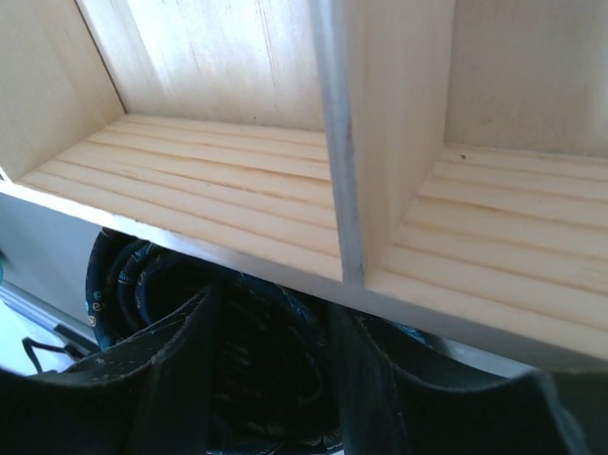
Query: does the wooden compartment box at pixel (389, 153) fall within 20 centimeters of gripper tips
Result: Yes
